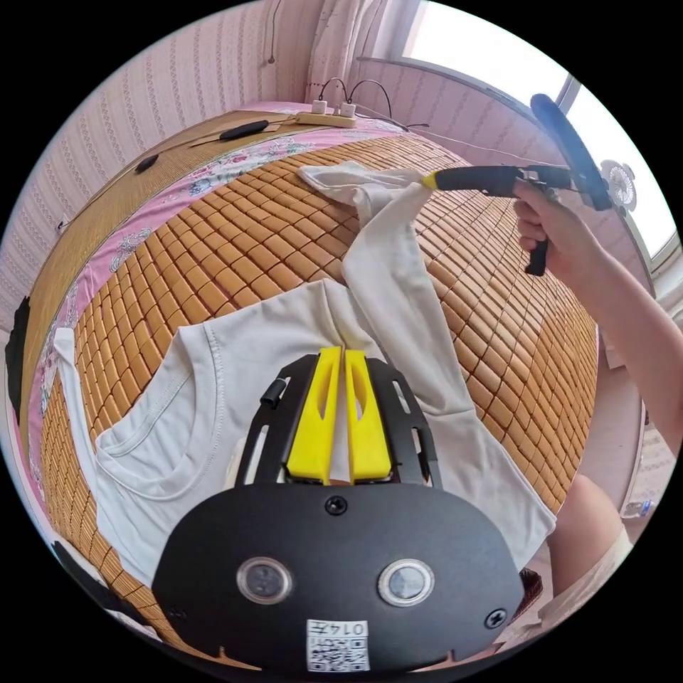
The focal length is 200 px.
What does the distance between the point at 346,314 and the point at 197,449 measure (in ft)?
0.58

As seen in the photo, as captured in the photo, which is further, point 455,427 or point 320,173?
point 320,173

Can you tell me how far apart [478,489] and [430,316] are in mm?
187

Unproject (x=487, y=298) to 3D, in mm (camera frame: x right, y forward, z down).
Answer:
(193, 222, -67)

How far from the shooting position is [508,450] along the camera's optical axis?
0.17 meters

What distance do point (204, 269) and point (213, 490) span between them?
227 millimetres

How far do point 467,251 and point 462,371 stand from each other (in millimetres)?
187

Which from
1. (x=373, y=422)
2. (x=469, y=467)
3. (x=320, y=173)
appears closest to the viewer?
(x=373, y=422)

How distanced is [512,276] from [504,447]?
0.858 feet

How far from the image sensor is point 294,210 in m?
0.23

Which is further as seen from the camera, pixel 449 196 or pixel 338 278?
pixel 449 196

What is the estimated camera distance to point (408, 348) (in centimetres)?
17.8

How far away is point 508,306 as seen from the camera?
0.22 m

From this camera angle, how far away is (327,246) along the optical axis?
21.3cm

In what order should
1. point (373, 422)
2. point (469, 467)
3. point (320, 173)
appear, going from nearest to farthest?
1. point (373, 422)
2. point (469, 467)
3. point (320, 173)

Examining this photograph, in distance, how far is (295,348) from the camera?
16.8 cm

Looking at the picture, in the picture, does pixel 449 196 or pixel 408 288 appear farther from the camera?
pixel 449 196

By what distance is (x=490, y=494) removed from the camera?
5.61 inches

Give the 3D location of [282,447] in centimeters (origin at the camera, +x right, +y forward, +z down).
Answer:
(-2.2, 6.6, 3.6)

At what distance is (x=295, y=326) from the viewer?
0.575ft

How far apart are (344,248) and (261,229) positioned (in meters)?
0.11

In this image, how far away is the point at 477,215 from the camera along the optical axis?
28.6 centimetres

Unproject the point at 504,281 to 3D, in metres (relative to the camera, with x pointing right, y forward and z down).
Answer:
(0.247, 0.239, -0.103)
